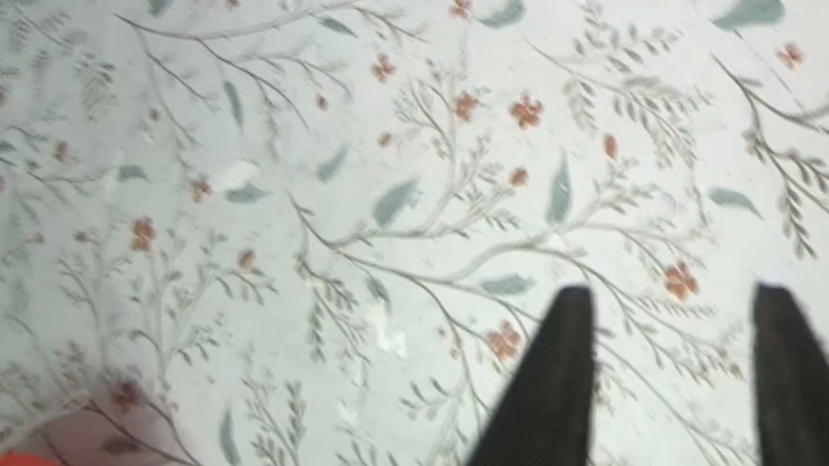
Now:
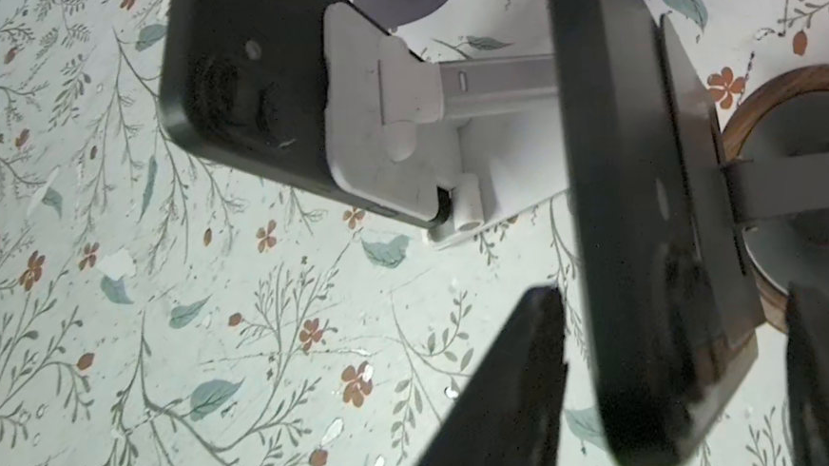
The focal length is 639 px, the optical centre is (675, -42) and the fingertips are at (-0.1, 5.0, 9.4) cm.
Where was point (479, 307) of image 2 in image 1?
[609, 2]
